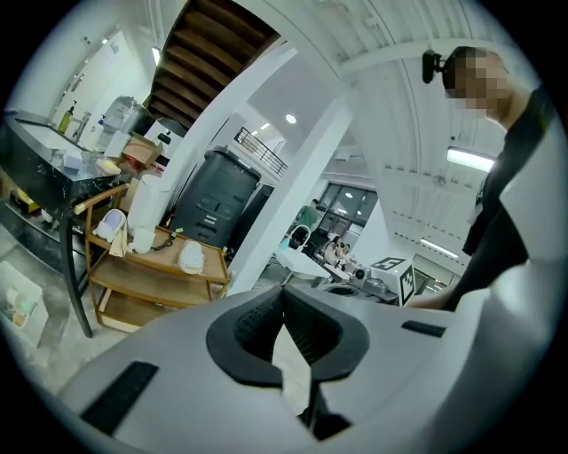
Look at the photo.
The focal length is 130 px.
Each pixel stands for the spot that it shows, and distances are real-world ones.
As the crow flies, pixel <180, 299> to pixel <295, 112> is 181.2 inches.
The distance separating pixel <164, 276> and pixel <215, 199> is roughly 29.1 inches.
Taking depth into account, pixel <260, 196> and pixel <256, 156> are 181.4 inches apart.
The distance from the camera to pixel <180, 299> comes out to 20.6 inches.
